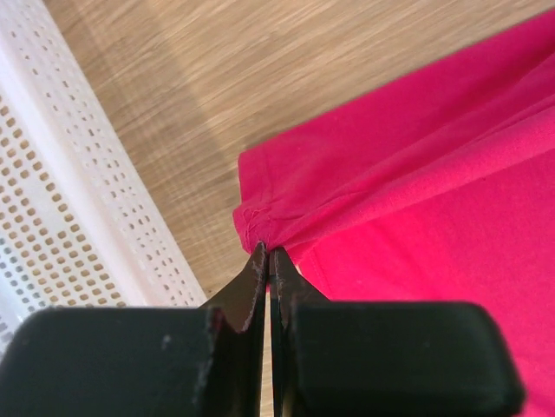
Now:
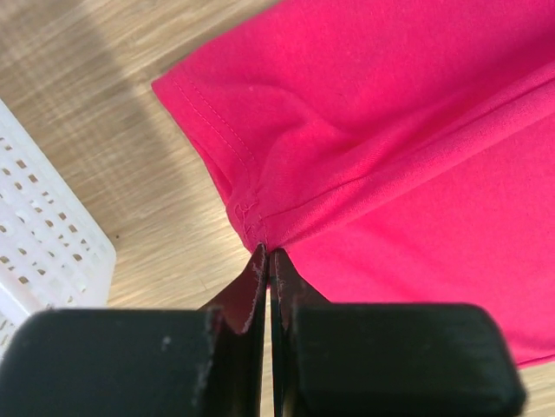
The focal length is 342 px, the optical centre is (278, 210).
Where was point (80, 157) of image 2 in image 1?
[190, 227]
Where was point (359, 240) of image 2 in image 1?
hidden
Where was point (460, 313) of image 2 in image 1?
on the gripper
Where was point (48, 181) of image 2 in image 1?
[169, 245]
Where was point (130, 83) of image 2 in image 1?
[234, 174]
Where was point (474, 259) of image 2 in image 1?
[534, 332]
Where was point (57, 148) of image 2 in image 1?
[175, 219]
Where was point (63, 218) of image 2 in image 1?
[178, 274]
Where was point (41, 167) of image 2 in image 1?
[165, 234]
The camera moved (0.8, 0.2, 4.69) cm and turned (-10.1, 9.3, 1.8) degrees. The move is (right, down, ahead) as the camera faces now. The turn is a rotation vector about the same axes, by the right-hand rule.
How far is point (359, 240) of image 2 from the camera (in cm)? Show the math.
Same point in image 1: hidden, so can't triangulate
Depth by eye ≈ 22.4 cm
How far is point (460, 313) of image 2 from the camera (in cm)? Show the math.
Same point in image 1: it moves with the camera, so can't triangulate
Depth by eye ≈ 3.5 cm
